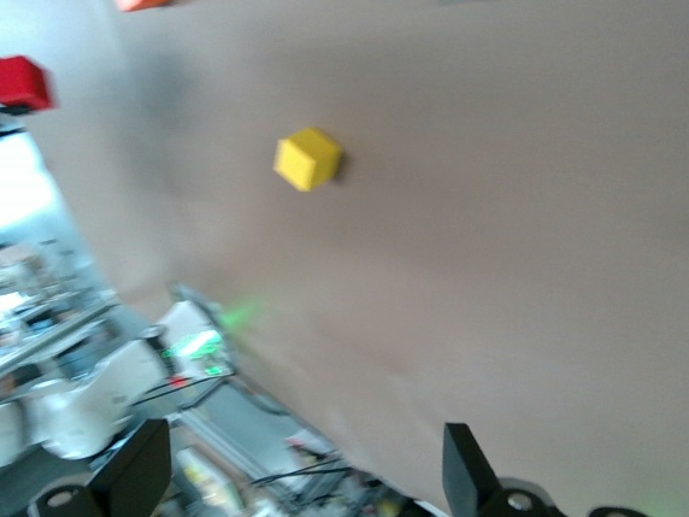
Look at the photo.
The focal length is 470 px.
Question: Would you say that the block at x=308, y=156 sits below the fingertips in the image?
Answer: no

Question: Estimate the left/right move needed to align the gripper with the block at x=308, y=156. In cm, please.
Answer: 2.4 cm to the left

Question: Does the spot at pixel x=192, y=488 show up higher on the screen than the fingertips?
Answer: no

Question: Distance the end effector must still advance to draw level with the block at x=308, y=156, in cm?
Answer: 38.9 cm

